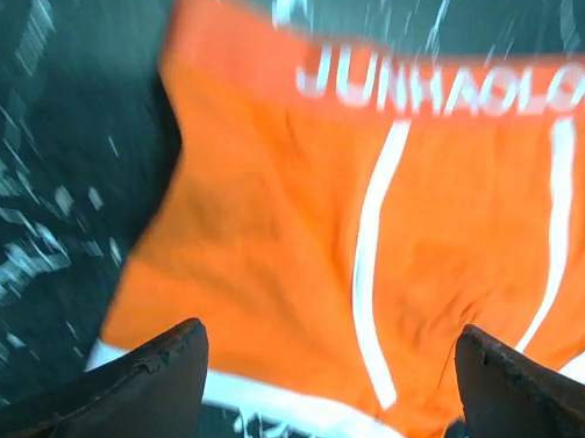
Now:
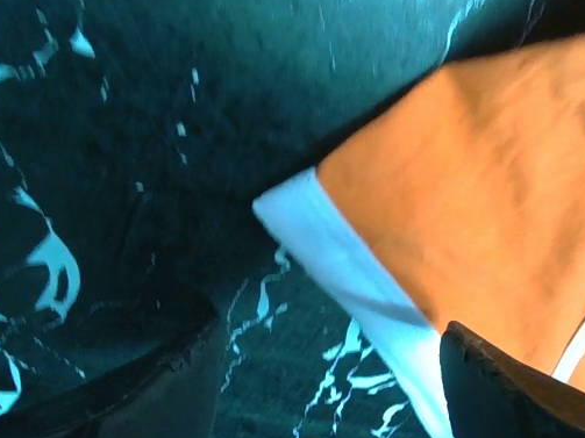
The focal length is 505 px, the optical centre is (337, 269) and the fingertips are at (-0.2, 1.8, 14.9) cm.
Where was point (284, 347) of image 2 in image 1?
[206, 434]
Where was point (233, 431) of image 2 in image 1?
out of view
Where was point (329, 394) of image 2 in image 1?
out of view
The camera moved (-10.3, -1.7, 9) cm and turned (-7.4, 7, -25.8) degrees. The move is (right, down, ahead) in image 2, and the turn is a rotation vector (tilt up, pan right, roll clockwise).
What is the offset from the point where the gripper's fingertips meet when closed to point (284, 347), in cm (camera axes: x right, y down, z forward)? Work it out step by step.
Match in image 1: (206, 434)
Lens distortion: small
Corrected for the turn = (206, 434) rotated by (7.4, -7, 25.8) degrees = (97, 285)
Parallax in x = 97 - 284 = -187 px
Pixels from centre = 97 - 337 = -240 px
Depth = (focal length · move right - pixels from centre · move ahead) / parallax = (505 · (-10.3) - (-240) · 9) / (-187) = (-5201.5 - (-2160)) / (-187) = -3041.5 / (-187) = 16.3 cm
Right of the camera = (x - centre x) · depth / focal length = (284 - 337) · 16.3 / 505 = -1.7 cm
Down from the camera = (y - centre y) · depth / focal length = (347 - 269) · 16.3 / 505 = 2.5 cm
Offset = (right, down, depth) - fingertips = (-1.7, 2.5, 16.3) - (-0.2, 1.8, 14.9) = (-1.5, 0.7, 1.4) cm
Is that point where the fingertips would close? maybe
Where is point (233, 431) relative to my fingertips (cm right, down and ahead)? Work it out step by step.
Match in image 1: out of view, so can't triangulate
Depth by eye ≈ 17.9 cm
Right of the camera = (x - centre x) · depth / focal length = (233 - 337) · 17.9 / 505 = -3.7 cm
Down from the camera = (y - centre y) · depth / focal length = (431 - 269) · 17.9 / 505 = 5.7 cm
Offset = (right, down, depth) - fingertips = (-3.7, 5.7, 17.9) - (-0.2, 1.8, 14.9) = (-3.5, 3.9, 3.0) cm
Is that point where the fingertips would close? no
